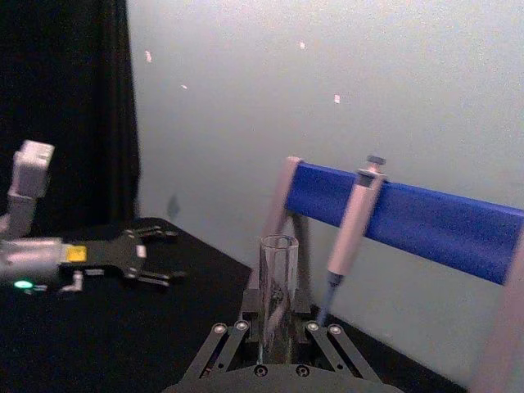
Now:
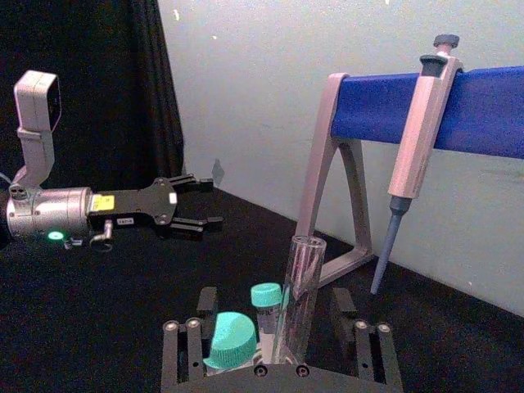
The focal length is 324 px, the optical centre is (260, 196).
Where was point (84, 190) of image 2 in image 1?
[56, 241]
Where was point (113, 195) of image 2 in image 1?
[84, 246]
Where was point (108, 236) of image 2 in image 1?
[79, 287]
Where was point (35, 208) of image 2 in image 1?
[7, 259]
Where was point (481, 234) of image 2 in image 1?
[397, 296]
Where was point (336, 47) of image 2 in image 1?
[294, 125]
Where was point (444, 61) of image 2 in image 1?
[374, 177]
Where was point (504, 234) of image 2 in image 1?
[413, 298]
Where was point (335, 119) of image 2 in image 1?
[289, 195]
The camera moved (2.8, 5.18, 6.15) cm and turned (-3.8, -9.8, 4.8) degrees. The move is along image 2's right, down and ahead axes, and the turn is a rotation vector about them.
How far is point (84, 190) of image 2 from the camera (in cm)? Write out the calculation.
Same point in image 1: (56, 241)
Lens distortion: small
Without the rotation = (56, 241) rotated by (3.8, 9.8, -4.8) degrees = (131, 230)
Parallax in x = 131 - 84 = 47 px
Pixels from centre = 131 - 260 = -129 px
Depth = (focal length * move right - pixels from centre * move ahead) / parallax = (324 * 2.8 - (-129) * 6.15) / 47 = (907.2 - (-793.35)) / 47 = 1700.55 / 47 = 36.2 cm
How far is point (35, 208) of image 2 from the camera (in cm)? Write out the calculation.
Same point in image 1: (7, 259)
Lens distortion: small
Without the rotation = (7, 259) rotated by (3.8, 9.8, -4.8) degrees = (93, 248)
Parallax in x = 93 - 35 = 58 px
Pixels from centre = 93 - 260 = -167 px
Depth = (focal length * move right - pixels from centre * move ahead) / parallax = (324 * 2.8 - (-167) * 6.15) / 58 = (907.2 - (-1027.05)) / 58 = 1934.25 / 58 = 33.3 cm
